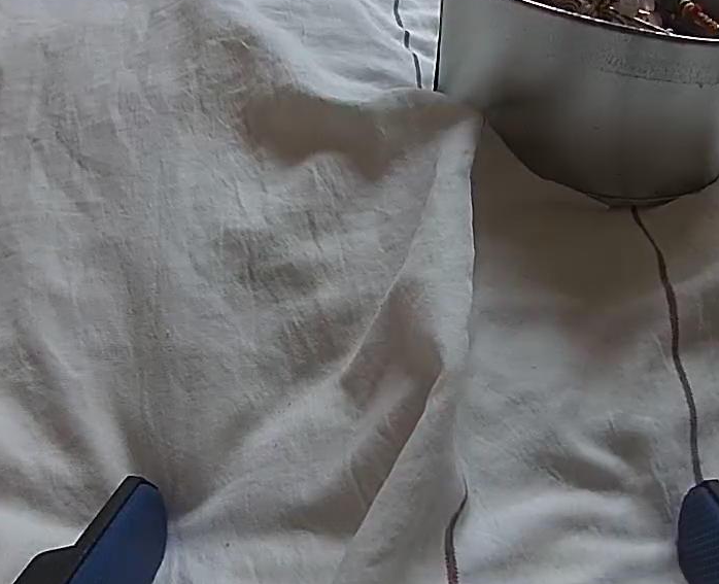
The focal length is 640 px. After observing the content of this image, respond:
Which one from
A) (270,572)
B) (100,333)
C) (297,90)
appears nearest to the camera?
(270,572)

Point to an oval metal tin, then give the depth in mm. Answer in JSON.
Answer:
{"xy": [601, 93], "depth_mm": 138}

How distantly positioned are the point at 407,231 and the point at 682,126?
7.5 centimetres

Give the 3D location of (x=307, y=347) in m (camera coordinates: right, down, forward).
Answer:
(-0.010, 0.011, 0.123)

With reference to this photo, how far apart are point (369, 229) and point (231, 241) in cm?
3.0

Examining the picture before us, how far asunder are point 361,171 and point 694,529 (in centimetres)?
10.4

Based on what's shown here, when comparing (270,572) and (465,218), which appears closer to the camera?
(270,572)

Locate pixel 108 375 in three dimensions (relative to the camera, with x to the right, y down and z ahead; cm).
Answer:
(-4.9, 1.6, 11.7)

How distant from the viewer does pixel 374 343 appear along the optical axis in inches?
4.80

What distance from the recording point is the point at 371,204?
142 millimetres

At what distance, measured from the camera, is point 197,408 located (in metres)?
0.114

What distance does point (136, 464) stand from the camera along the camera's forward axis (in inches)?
4.18

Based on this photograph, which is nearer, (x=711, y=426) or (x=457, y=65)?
(x=711, y=426)

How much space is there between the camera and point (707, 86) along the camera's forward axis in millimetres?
133

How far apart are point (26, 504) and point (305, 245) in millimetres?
78

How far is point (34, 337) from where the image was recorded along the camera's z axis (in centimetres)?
12.2

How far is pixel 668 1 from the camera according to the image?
165 millimetres

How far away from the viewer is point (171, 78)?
166 mm
